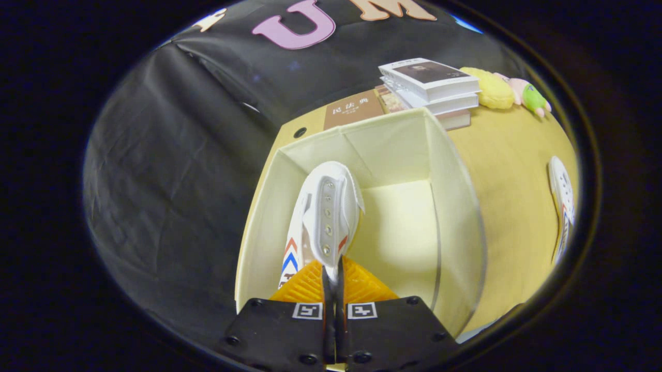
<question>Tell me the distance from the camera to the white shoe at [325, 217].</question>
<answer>~13.2cm</answer>
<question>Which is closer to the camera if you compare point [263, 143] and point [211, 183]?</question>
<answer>Point [211, 183]</answer>
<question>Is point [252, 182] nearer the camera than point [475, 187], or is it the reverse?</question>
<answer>Point [475, 187]</answer>
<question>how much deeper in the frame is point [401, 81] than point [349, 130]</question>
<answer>~12.8cm</answer>
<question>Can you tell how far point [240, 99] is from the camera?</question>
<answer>~62.7cm</answer>
